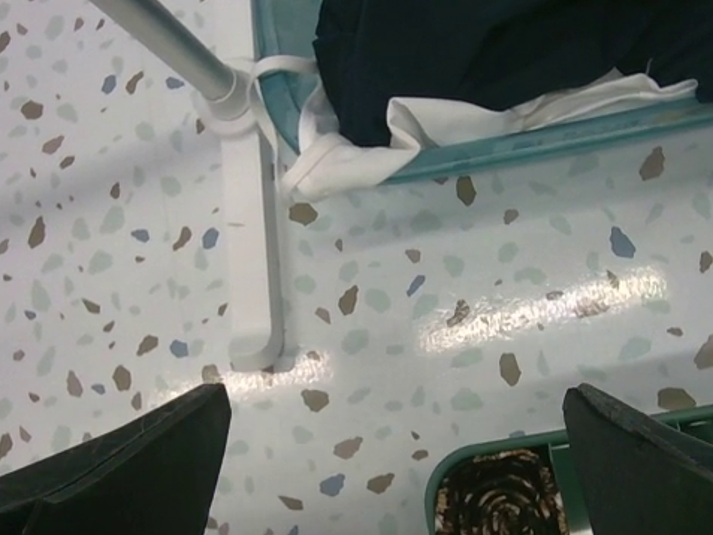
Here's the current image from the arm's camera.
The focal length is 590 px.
Starting at the middle of the photo, does the path to the teal basket at column 568, row 142 head towards or away from the left border? Return JSON.
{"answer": "away from"}

Splitting the photo down the middle, which half would be wrong to throw away if the part of the white garment at column 507, row 117 is needed, left or right? Return JSON.
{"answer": "right"}

